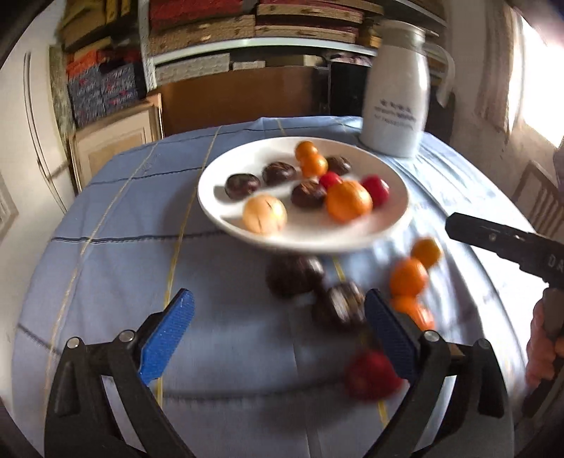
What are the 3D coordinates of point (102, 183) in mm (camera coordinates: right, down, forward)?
(-371, -102, 336)

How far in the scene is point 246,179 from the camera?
24.8cm

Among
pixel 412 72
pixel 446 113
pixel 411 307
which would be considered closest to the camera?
pixel 411 307

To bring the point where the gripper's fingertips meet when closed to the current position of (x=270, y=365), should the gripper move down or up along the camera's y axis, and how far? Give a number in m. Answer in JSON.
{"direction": "down", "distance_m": 0.060}

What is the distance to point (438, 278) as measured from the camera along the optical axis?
0.578 feet

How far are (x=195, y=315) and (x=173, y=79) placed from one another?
3.890 feet

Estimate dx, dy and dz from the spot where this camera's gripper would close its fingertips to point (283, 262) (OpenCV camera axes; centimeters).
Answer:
(0.4, -1.3, 2.1)

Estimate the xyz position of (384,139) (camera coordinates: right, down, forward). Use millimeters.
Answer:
(212, -186, 372)

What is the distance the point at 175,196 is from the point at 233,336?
22.2cm

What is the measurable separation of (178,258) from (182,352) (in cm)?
9.9

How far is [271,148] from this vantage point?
33.6 cm

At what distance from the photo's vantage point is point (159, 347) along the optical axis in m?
0.068

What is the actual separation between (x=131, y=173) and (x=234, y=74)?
2.725 ft

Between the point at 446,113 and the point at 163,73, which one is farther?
the point at 446,113

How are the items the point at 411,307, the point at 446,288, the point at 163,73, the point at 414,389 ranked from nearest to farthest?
1. the point at 414,389
2. the point at 411,307
3. the point at 446,288
4. the point at 163,73

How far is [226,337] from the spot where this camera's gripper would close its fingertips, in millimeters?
64

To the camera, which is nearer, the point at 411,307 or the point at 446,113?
the point at 411,307

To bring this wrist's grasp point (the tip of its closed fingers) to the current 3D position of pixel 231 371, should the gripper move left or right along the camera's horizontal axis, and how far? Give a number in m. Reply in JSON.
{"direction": "left", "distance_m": 0.033}

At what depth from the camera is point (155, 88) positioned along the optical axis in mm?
797

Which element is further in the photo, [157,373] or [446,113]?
[446,113]

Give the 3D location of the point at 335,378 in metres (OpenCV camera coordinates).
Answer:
(0.040, 0.103, 0.124)

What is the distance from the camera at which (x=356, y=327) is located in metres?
0.141

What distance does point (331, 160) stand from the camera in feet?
0.959

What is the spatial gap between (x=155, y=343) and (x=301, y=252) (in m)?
0.117

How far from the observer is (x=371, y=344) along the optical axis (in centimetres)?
13.9

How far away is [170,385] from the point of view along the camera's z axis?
116 millimetres

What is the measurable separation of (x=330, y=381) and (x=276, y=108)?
1.150 meters
